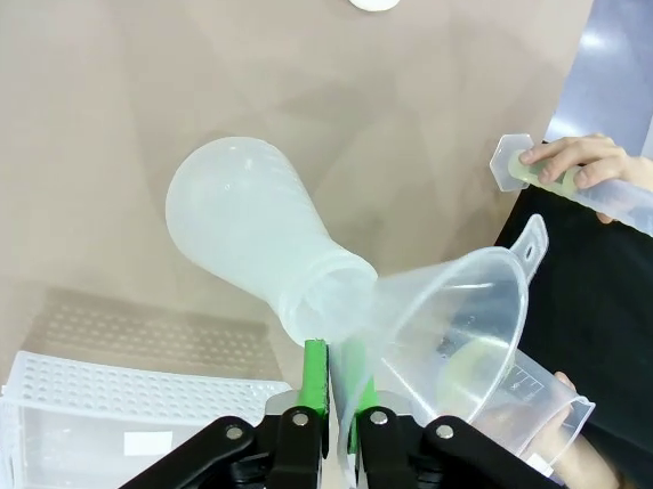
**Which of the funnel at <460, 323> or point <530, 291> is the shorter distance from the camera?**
the funnel at <460, 323>

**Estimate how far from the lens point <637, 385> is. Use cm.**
33.9 cm

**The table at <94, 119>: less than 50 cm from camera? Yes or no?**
yes

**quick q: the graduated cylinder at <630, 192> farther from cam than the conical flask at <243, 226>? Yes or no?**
yes

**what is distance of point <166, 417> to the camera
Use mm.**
275 mm

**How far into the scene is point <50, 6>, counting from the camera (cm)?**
19.6 cm

